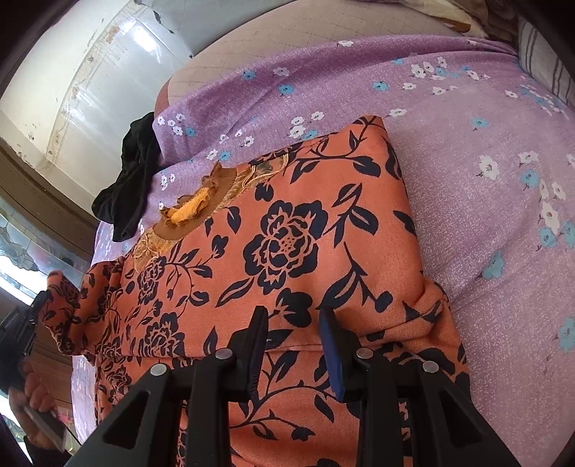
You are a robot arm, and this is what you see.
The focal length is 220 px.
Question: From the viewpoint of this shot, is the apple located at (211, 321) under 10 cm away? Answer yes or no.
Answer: I don't see any apple in this image.

Question: Depth estimate for the orange floral garment located at (287, 234), please. In centimetres, please. Tell me briefly.
Answer: Depth: 16.3 cm.

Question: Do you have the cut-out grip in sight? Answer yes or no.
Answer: no

Question: Length of the straight line joining the surface at (433, 292) and the surface at (191, 370) in centimetres? Tell me briefly.
Answer: Roughly 11.5 cm.

Question: In terms of distance from the camera, does the surface at (335, 339) exceed the surface at (129, 366)? Answer yes or no.
Answer: no

